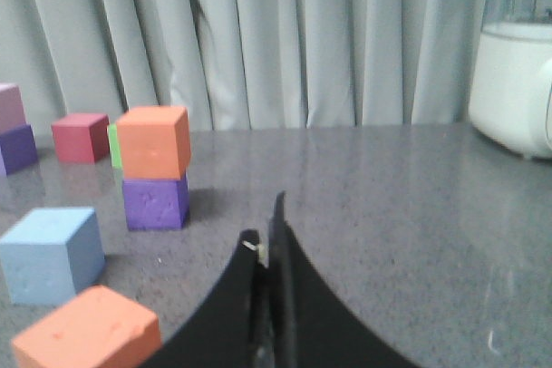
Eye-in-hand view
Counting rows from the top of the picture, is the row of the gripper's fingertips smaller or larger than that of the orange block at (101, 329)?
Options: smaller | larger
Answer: smaller
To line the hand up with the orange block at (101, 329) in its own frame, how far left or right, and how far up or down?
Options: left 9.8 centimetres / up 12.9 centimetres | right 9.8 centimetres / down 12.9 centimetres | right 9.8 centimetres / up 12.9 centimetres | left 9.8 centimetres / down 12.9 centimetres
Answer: left 9.8 centimetres / down 12.9 centimetres
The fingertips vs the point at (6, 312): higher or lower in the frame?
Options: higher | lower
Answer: higher
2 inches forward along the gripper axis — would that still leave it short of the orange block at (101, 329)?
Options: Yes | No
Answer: Yes
